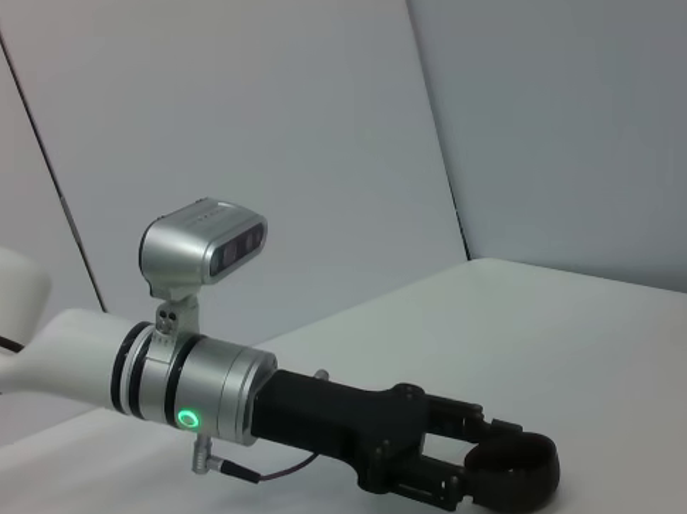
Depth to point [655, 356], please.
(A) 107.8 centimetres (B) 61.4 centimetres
(B)
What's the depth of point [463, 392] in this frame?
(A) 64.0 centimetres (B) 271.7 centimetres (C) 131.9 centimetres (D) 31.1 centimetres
(A)
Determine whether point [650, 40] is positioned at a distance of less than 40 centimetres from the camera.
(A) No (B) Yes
(A)
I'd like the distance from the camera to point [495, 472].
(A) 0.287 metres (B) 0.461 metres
(B)
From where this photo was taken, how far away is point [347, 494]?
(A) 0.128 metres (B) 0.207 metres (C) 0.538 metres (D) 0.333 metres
(C)
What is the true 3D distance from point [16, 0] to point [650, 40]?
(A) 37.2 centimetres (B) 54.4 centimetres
(B)
